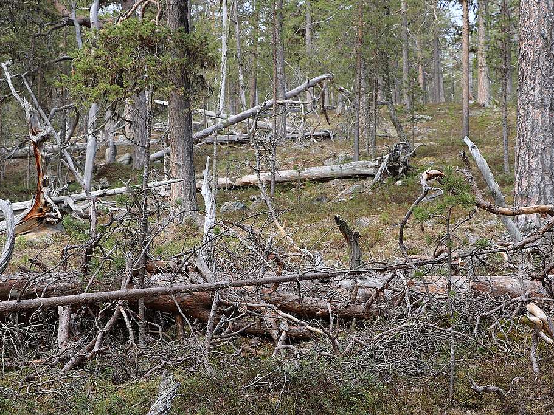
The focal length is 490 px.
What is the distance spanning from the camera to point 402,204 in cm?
1345

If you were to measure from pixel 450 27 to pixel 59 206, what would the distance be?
34187mm

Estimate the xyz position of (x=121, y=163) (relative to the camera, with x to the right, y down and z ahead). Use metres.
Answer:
(-7.50, -2.12, 23.43)

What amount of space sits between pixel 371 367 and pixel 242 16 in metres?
27.4

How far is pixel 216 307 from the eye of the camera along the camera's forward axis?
185 inches

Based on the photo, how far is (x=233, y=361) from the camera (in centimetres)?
450

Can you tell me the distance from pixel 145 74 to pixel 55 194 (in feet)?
16.2

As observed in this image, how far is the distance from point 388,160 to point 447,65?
162 ft

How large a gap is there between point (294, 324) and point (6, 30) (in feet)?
44.1

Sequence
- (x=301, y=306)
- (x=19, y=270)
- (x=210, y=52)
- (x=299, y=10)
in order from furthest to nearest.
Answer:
(x=299, y=10) → (x=210, y=52) → (x=19, y=270) → (x=301, y=306)

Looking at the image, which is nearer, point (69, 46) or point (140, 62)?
point (140, 62)

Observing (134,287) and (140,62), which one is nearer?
(134,287)

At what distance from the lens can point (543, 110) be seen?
8682mm

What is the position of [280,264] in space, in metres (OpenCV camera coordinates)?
(0.05, 0.73, 6.27)

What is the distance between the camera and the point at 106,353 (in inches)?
176

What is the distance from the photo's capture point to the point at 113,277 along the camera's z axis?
5.12m

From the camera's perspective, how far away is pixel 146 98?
2072cm

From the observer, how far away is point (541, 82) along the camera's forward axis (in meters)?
8.78

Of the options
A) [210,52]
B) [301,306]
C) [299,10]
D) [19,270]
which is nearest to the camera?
[301,306]

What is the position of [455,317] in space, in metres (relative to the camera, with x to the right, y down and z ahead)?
(1.77, 1.09, 4.82)

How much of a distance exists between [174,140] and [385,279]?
879 centimetres

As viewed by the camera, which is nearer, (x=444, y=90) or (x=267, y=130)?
(x=267, y=130)

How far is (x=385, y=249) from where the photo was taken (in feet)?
33.2
